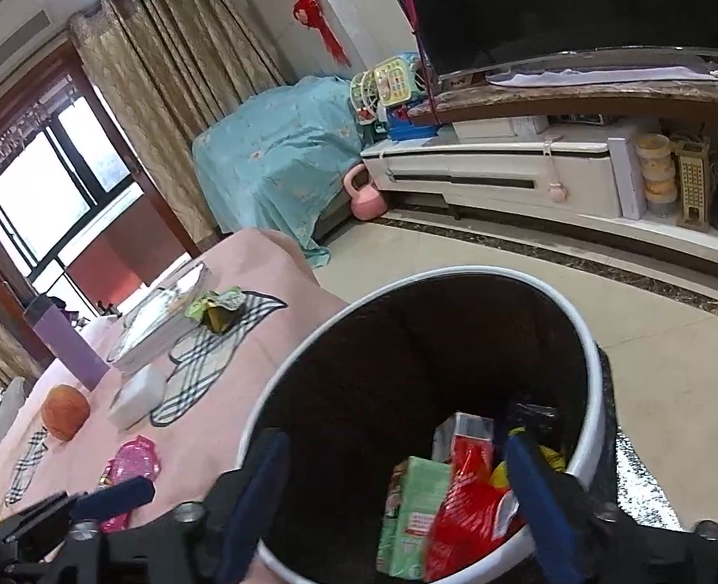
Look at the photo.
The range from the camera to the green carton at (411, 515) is 0.22 m.
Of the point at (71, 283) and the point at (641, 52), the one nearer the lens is the point at (641, 52).
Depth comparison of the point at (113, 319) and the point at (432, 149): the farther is the point at (113, 319).
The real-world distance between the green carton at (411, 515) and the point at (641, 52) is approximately 1.05 m.
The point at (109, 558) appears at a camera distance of 0.06 m.
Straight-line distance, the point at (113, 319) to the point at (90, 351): 1.90 m.
